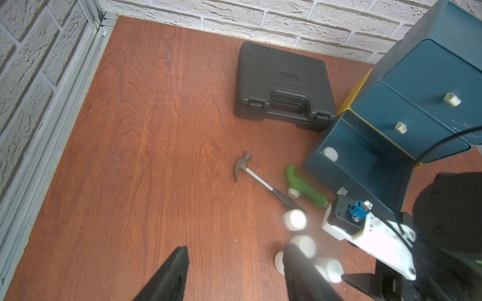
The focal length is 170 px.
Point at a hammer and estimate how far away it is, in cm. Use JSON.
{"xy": [241, 165], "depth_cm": 34.4}
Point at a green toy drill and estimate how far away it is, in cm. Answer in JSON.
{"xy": [298, 187], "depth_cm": 34.8}
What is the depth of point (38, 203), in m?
0.28
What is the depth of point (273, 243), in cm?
31.2
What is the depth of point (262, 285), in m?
0.28
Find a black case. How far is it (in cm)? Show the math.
Location: (283, 89)
Endpoints: (237, 78), (332, 95)
Size in the image = √((332 - 237)² + (95 - 78)²) = 97 px
Real size ≈ 22.4 cm
Distance = focal length · real size / size in the image = 170 · 22.4 / 97 = 39.3 cm
